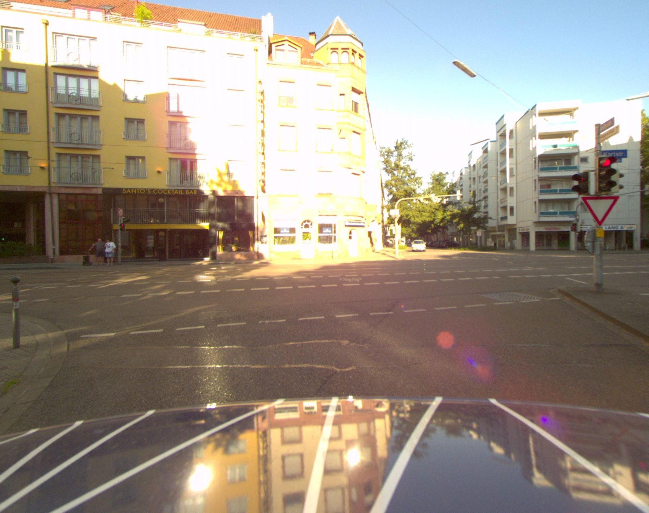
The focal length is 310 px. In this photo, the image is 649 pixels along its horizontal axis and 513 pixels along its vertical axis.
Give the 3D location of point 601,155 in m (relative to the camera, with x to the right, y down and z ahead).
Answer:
(34.32, -12.49, 36.04)

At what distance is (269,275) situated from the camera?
1417cm

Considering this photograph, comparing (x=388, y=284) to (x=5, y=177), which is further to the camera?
(x=5, y=177)

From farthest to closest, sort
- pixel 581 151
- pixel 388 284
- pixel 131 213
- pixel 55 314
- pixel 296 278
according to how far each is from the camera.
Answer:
1. pixel 581 151
2. pixel 131 213
3. pixel 296 278
4. pixel 388 284
5. pixel 55 314

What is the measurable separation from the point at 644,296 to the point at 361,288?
7.48 m

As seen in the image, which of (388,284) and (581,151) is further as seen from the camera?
(581,151)

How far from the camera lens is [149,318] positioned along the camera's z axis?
6.79 meters

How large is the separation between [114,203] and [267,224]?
429 inches

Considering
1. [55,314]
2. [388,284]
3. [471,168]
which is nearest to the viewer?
[55,314]

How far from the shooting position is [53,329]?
6.18 metres

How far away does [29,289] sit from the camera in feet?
36.3

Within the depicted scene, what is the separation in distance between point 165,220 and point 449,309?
21.9 metres

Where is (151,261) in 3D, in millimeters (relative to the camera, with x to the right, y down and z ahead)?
(-12548, 306, 22856)

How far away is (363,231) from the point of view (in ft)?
89.1

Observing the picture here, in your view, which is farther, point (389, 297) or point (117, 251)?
point (117, 251)

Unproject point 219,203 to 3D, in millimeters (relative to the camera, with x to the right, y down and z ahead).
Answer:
(-8002, -4144, 23739)

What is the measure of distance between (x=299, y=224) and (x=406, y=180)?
3516 cm

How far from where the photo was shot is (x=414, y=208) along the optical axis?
55.8m

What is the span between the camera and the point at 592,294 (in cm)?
746

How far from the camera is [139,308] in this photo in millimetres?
7782

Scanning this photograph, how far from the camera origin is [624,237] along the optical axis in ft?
142

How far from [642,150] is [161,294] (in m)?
57.7

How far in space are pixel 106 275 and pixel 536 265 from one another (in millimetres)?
22759
